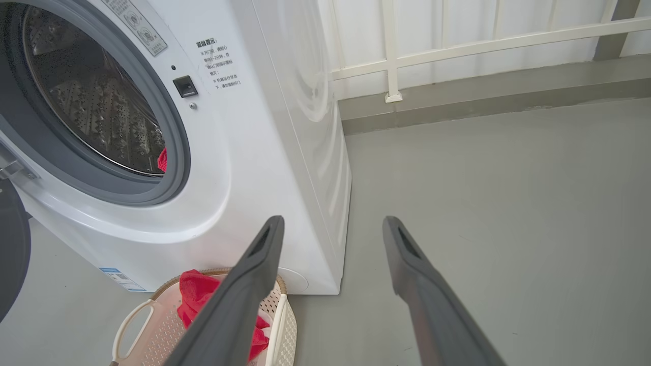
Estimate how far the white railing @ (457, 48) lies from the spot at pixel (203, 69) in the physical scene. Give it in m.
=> Approximately 1.148 m.
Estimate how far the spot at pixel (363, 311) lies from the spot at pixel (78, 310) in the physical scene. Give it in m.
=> Approximately 0.858 m.
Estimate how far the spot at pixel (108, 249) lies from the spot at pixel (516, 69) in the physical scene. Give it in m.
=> Approximately 1.616 m.
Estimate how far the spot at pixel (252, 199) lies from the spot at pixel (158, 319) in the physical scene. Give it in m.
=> Approximately 0.356 m.
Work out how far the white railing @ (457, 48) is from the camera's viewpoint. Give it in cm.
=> That's 101.9 cm.
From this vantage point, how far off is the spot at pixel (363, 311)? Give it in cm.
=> Around 52.1 cm.
